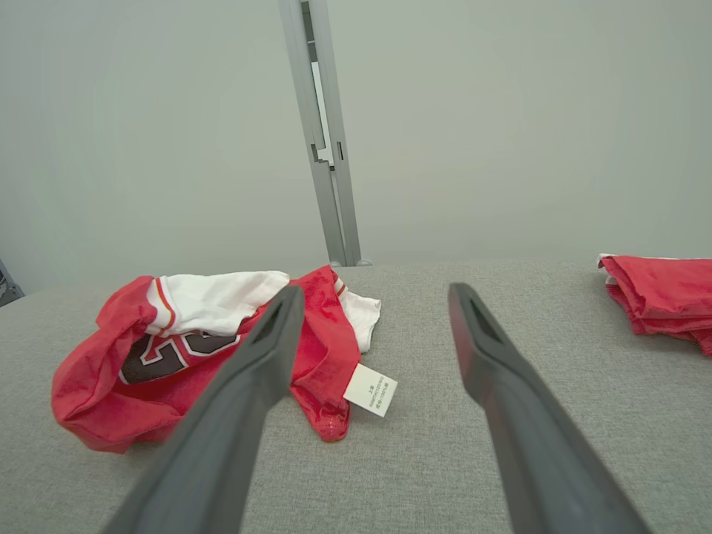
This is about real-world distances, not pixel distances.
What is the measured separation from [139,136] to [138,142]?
0.014m

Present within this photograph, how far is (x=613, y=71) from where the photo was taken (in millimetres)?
600

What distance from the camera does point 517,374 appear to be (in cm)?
7.6

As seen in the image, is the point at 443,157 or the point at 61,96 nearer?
the point at 443,157

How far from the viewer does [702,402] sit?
246 mm

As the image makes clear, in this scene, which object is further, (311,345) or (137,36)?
(137,36)

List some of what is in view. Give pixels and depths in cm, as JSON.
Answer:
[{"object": "dark number", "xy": [173, 348], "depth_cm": 28.0}]

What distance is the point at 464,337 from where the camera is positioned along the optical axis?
0.300ft

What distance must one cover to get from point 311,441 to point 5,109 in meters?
1.054

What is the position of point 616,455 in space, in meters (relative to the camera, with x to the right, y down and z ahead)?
(0.162, 0.118, 0.222)

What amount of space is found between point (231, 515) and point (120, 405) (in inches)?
8.43

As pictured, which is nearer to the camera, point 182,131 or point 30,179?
point 182,131

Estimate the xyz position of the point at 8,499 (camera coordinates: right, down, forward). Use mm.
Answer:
(-251, 168, 255)

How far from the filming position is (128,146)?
0.801 meters

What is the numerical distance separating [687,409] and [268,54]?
76.4cm

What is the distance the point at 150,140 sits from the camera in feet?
2.586

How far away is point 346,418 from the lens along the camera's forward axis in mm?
267

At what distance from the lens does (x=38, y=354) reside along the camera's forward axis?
41.2 centimetres
